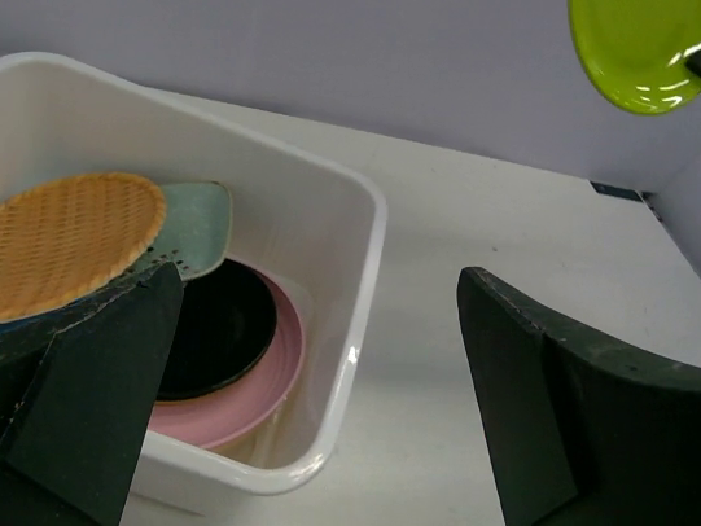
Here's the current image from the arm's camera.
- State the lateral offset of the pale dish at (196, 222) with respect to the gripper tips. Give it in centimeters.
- left by 11.5 centimeters
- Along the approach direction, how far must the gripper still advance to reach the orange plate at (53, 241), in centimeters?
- approx. 15.8 centimeters
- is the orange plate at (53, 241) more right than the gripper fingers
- no
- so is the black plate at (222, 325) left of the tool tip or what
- yes
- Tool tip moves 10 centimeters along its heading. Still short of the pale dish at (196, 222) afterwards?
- yes
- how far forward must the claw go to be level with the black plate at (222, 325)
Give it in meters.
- approx. 0.115 meters
